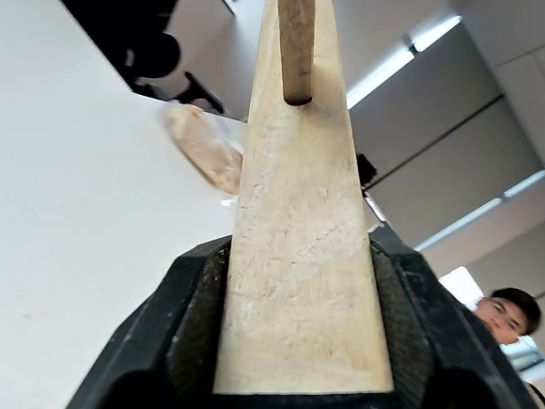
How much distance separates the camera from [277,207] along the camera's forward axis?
0.283ft

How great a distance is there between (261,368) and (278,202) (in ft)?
0.147

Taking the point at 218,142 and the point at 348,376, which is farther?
the point at 218,142

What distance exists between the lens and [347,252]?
77 millimetres

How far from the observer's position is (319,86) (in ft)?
0.351

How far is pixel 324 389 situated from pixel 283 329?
0.053 feet

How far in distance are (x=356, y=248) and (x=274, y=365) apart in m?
0.036

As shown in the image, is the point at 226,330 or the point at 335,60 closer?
the point at 226,330

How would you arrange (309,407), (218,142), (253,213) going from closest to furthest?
1. (309,407)
2. (253,213)
3. (218,142)

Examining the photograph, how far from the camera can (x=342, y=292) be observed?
0.072 meters

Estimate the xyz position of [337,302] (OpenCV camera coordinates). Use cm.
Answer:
(1.7, 2.5, 7.0)

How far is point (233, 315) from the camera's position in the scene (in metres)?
0.072

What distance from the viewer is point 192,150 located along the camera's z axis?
553mm

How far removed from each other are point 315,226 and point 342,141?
33 millimetres

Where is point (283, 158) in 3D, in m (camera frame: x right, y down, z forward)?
(0.004, -0.015, 0.094)

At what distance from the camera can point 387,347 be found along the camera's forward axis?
0.214 ft

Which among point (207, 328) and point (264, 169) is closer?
point (207, 328)

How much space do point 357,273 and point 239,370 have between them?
0.038 metres

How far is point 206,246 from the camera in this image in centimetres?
8.5

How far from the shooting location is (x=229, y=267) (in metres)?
0.080

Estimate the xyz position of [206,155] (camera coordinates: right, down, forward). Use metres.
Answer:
(-0.125, -0.092, 0.560)

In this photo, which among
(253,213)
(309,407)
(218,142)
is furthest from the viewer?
(218,142)
